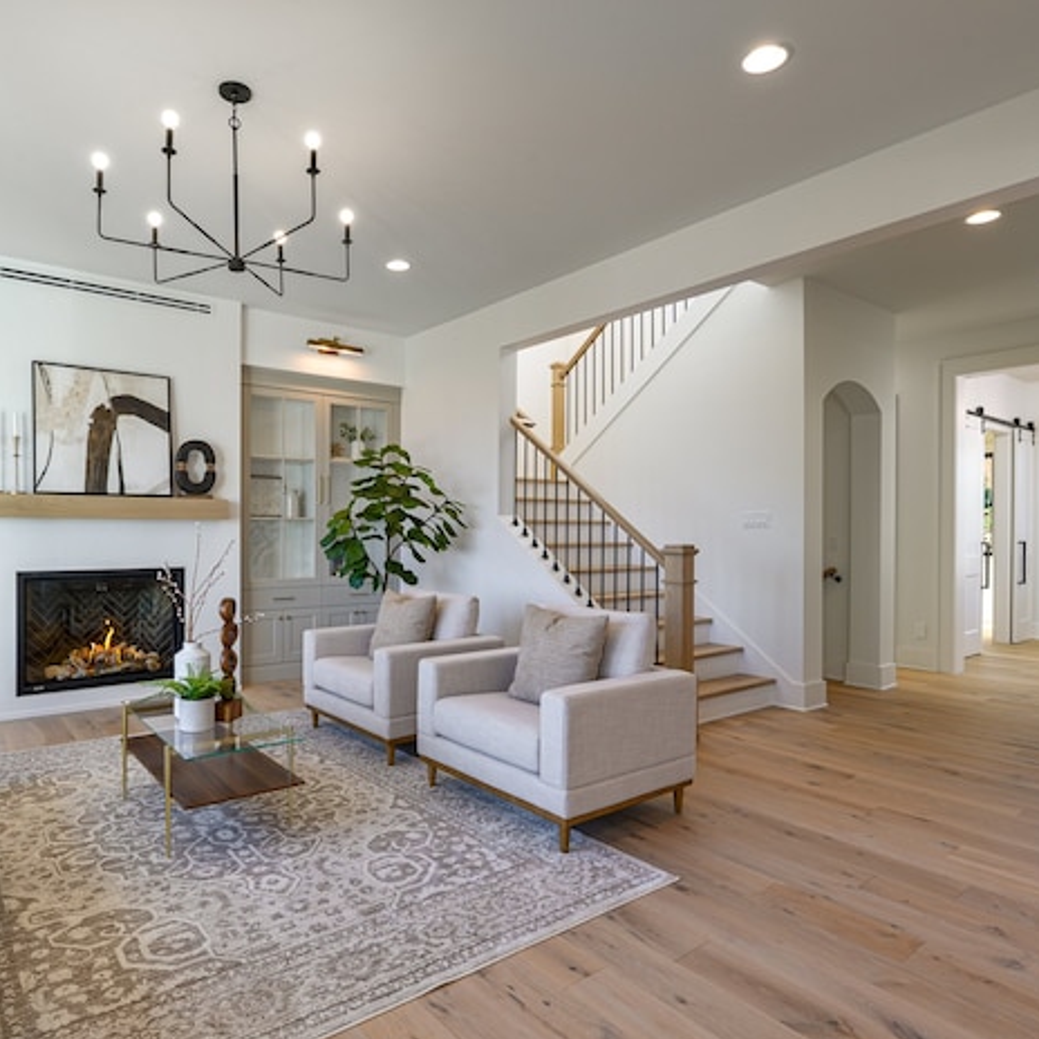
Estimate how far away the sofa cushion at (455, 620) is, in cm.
437.9
